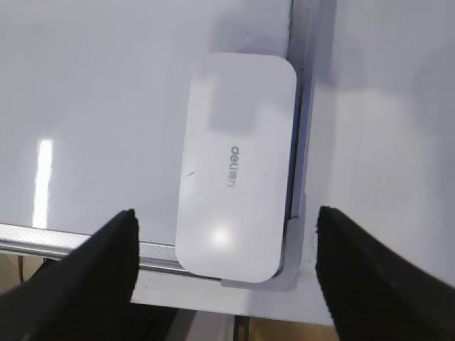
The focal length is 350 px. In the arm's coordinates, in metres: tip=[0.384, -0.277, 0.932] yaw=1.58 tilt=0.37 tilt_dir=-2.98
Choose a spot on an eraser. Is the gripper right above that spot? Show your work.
Eraser: at (234, 167)
Spot straight below the gripper: (231, 191)
Offset right in the picture ≈ 0.002 m
Offset up in the picture ≈ 0.015 m
Picture right, in the arm's axes = (cos(yaw), sin(yaw)) = (cos(1.58), sin(1.58)) = (-0.009, 1.000)
Picture up, in the arm's axes = (-sin(yaw), cos(yaw)) = (-1.000, -0.009)
Move = offset right * picture right + offset up * picture up = 0.002 * (-0.009, 1.000) + 0.015 * (-1.000, -0.009) = (-0.015, 0.002) m
Goal = tip + move = (0.384, -0.277) + (-0.015, 0.002) = (0.369, -0.275) m
Distance to move = sqrt((-0.015)^2 + 0.002^2) = 0.015 m
Lined up (within 0.02 m)? 0.015 < 0.02, so yes
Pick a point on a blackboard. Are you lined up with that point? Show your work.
Blackboard: at (99, 107)
Spot straight below the gripper: (231, 191)
Offset right in the picture ≈ -0.093 m
Offset up in the picture ≈ 0.054 m
Picture right, in the arm's axes = (cos(yaw), sin(yaw)) = (cos(1.58), sin(1.58)) = (-0.009, 1.000)
Picture up, in the arm's axes = (-sin(yaw), cos(yaw)) = (-1.000, -0.009)
Move = offset right * picture right + offset up * picture up = -0.093 * (-0.009, 1.000) + 0.054 * (-1.000, -0.009) = (-0.053, -0.093) m
Goal = tip + move = (0.384, -0.277) + (-0.053, -0.093) = (0.331, -0.370) m
Distance to move = sqrt((-0.053)^2 + (-0.093)^2) = 0.107 m
Lined up (within 0.02 m)? 0.107 >= 0.02, so no
